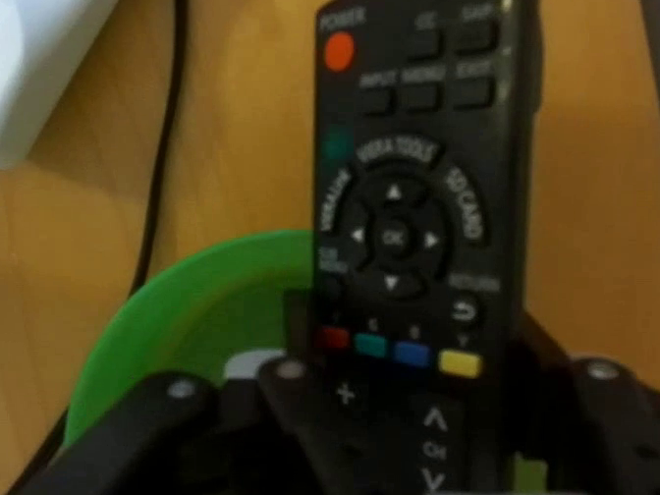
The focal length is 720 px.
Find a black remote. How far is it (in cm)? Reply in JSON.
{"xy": [427, 38], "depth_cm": 13.7}
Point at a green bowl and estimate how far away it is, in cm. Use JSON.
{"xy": [204, 313], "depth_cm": 22.1}
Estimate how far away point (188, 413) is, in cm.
11.2
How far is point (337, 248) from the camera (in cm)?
15.4
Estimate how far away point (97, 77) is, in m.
0.22
